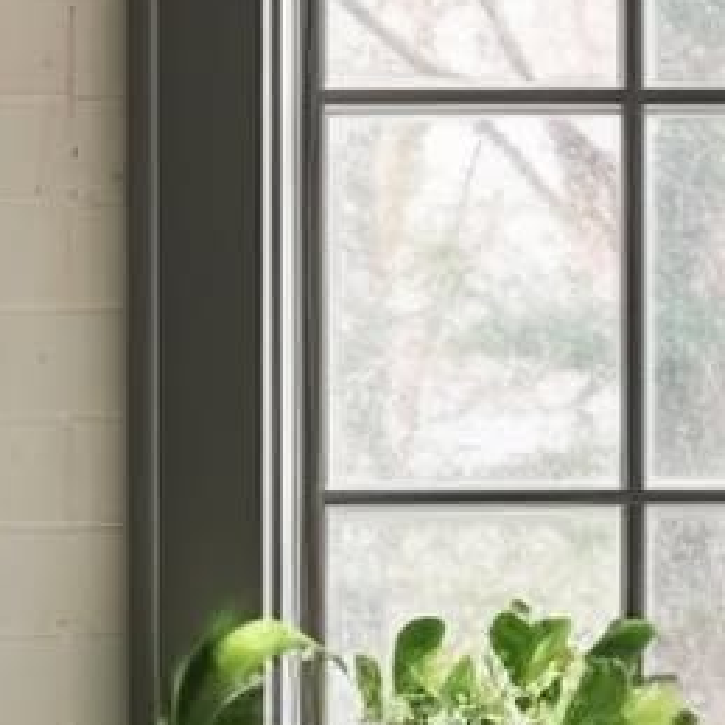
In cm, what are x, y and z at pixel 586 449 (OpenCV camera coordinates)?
(21, 8, 491)

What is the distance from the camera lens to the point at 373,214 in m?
4.92

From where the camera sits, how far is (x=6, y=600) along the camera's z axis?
4.67 metres

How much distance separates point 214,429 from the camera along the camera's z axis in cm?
463

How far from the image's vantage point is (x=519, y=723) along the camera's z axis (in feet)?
14.3

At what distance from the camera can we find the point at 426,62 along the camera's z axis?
194 inches

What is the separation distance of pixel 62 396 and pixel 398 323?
0.39 meters

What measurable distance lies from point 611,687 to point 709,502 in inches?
27.3

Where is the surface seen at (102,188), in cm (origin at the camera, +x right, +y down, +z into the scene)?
(-23, -15, 468)

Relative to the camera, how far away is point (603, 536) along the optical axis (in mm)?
4902

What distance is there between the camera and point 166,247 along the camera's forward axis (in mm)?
4641

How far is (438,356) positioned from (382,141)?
0.68 feet

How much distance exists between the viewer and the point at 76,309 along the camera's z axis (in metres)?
4.68

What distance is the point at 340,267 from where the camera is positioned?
4.92 m

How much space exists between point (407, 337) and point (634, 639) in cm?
61

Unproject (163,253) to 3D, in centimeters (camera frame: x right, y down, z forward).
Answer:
(-17, -10, 464)

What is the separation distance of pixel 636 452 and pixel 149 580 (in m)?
0.53

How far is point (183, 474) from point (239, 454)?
52 mm
